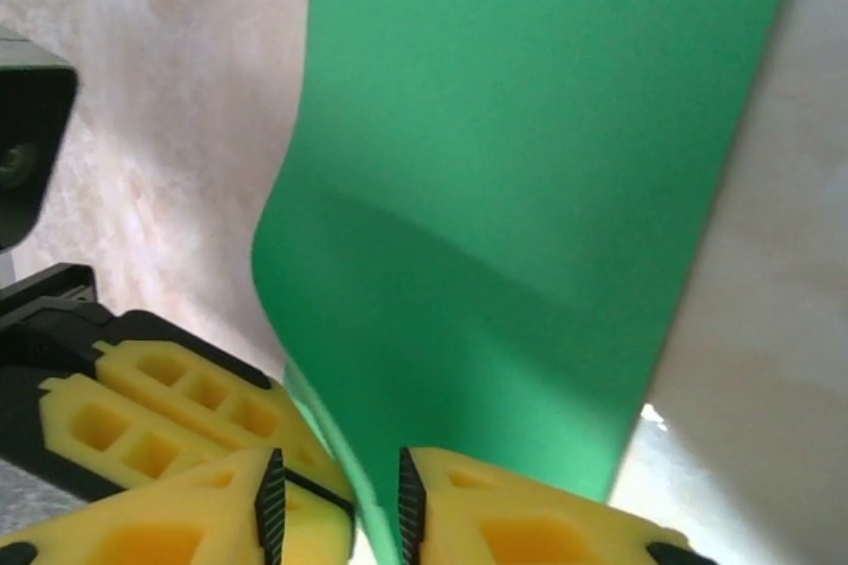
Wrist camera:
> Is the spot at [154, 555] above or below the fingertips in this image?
The spot at [154, 555] appears below the fingertips in the image.
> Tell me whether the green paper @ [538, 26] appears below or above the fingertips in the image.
In the image, the green paper @ [538, 26] is above the fingertips.
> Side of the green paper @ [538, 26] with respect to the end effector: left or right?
To center on the green paper @ [538, 26], the arm must translate right.
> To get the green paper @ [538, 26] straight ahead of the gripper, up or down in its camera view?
In this camera frame, the fingers aim at the green paper @ [538, 26] once they move up.
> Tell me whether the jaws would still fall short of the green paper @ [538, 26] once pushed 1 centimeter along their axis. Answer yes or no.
Yes
